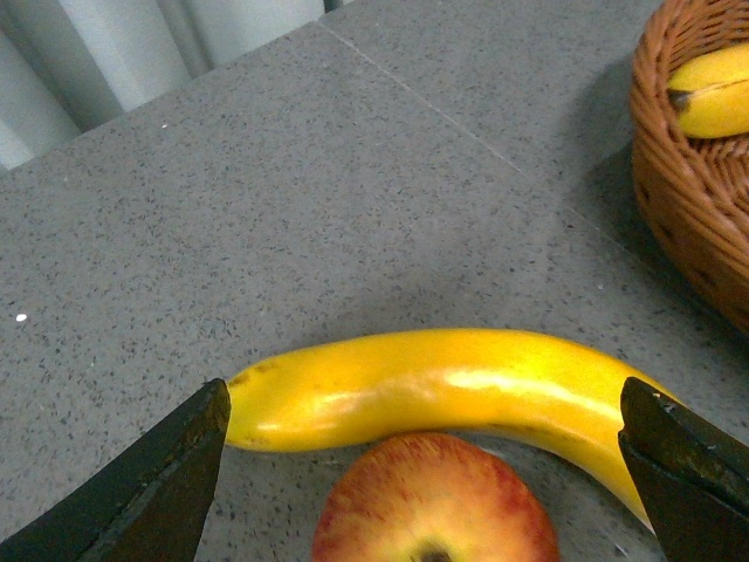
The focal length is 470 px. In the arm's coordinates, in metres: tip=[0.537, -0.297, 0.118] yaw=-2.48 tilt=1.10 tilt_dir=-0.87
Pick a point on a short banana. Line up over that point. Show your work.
Short banana: at (708, 88)
Spot straight below the gripper: (411, 430)
Error right in the picture: about 0.136 m
Error up in the picture: about 0.150 m
Picture right, in the arm's axes = (cos(yaw), sin(yaw)) = (cos(-2.48), sin(-2.48)) = (-0.789, -0.614)
Picture up, in the arm's axes = (-sin(yaw), cos(yaw)) = (0.614, -0.789)
Move = error right * picture right + error up * picture up = 0.136 * (-0.789, -0.614) + 0.150 * (0.614, -0.789) = (-0.015, -0.202) m
Target = tip + move = (0.537, -0.297) + (-0.015, -0.202) = (0.522, -0.499) m
Distance to move = sqrt((-0.015)^2 + (-0.202)^2) = 0.203 m
Lined up to begin with (within 0.02 m)? 0.203 >= 0.02, so no
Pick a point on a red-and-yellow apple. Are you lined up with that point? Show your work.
Red-and-yellow apple: at (425, 498)
Spot straight below the gripper: (411, 430)
Error right in the picture: about 0.002 m
Error up in the picture: about -0.020 m
Picture right, in the arm's axes = (cos(yaw), sin(yaw)) = (cos(-2.48), sin(-2.48)) = (-0.789, -0.614)
Picture up, in the arm's axes = (-sin(yaw), cos(yaw)) = (0.614, -0.789)
Move = error right * picture right + error up * picture up = 0.002 * (-0.789, -0.614) + (-0.020) * (0.614, -0.789) = (-0.014, 0.015) m
Target = tip + move = (0.537, -0.297) + (-0.014, 0.015) = (0.523, -0.282) m
Distance to move = sqrt((-0.014)^2 + 0.015^2) = 0.021 m
Lined up (within 0.02 m)? 0.021 >= 0.02, so no
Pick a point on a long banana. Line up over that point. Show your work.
Long banana: at (542, 391)
Spot straight below the gripper: (411, 430)
Error right in the picture: about 0.039 m
Error up in the picture: about 0.013 m
Picture right, in the arm's axes = (cos(yaw), sin(yaw)) = (cos(-2.48), sin(-2.48)) = (-0.789, -0.614)
Picture up, in the arm's axes = (-sin(yaw), cos(yaw)) = (0.614, -0.789)
Move = error right * picture right + error up * picture up = 0.039 * (-0.789, -0.614) + 0.013 * (0.614, -0.789) = (-0.023, -0.034) m
Target = tip + move = (0.537, -0.297) + (-0.023, -0.034) = (0.514, -0.331) m
Distance to move = sqrt((-0.023)^2 + (-0.034)^2) = 0.041 m
Lined up to begin with (within 0.02 m)? 0.041 >= 0.02, so no
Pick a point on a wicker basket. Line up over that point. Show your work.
Wicker basket: at (691, 182)
Spot straight below the gripper: (411, 430)
Error right in the picture: about 0.098 m
Error up in the picture: about 0.082 m
Picture right, in the arm's axes = (cos(yaw), sin(yaw)) = (cos(-2.48), sin(-2.48)) = (-0.789, -0.614)
Picture up, in the arm's axes = (-sin(yaw), cos(yaw)) = (0.614, -0.789)
Move = error right * picture right + error up * picture up = 0.098 * (-0.789, -0.614) + 0.082 * (0.614, -0.789) = (-0.027, -0.125) m
Target = tip + move = (0.537, -0.297) + (-0.027, -0.125) = (0.510, -0.422) m
Distance to move = sqrt((-0.027)^2 + (-0.125)^2) = 0.128 m
Lined up to begin with (within 0.02 m)? 0.128 >= 0.02, so no
